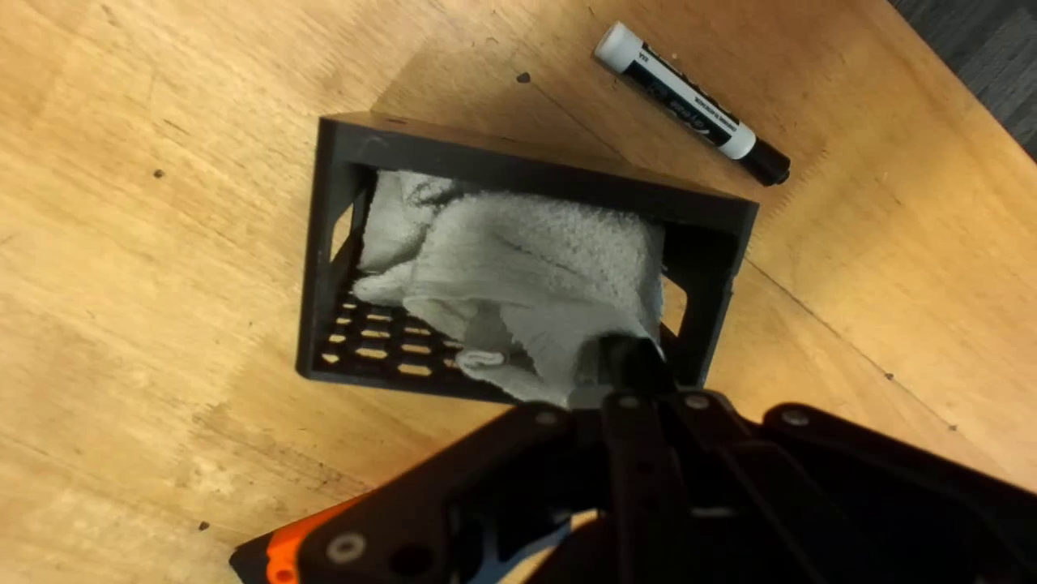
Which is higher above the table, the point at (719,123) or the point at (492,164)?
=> The point at (492,164)
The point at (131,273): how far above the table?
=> About 0.000 meters
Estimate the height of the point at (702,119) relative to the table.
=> About 0.017 meters
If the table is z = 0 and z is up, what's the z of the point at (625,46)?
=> About 0.018 meters
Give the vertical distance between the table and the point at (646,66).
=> About 0.018 meters
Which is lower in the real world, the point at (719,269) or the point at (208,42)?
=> The point at (208,42)
